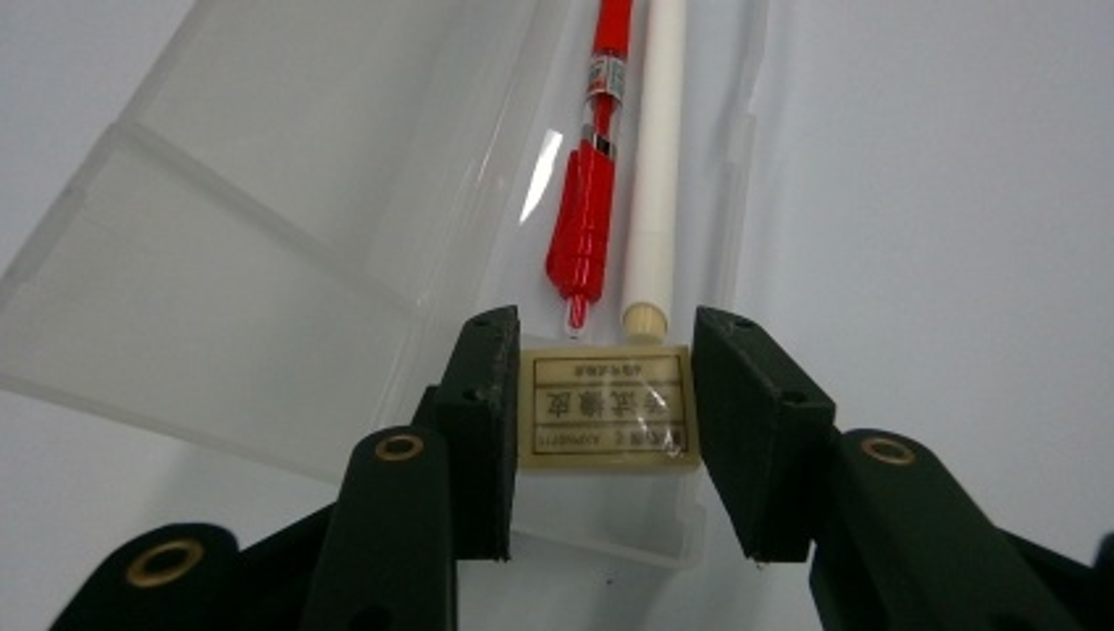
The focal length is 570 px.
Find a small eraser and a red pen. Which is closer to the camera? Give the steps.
Small eraser: pixel (605, 395), depth ≈ 10.1 cm
Red pen: pixel (579, 245), depth ≈ 15.5 cm
Depths: 10.1 < 15.5
Closer: small eraser
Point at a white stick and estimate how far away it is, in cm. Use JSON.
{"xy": [647, 274], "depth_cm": 14.6}
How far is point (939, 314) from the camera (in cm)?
14.4
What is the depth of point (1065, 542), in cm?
12.0
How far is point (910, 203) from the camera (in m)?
0.158
